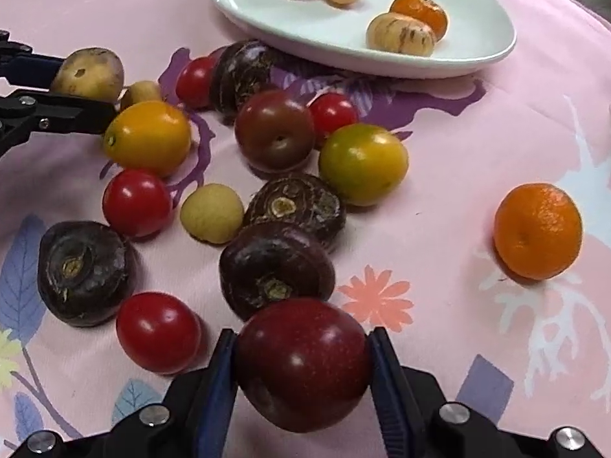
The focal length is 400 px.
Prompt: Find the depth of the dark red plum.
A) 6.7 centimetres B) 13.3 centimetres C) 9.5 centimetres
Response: C

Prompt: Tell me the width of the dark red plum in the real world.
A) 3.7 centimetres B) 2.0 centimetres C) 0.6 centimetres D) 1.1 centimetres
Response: A

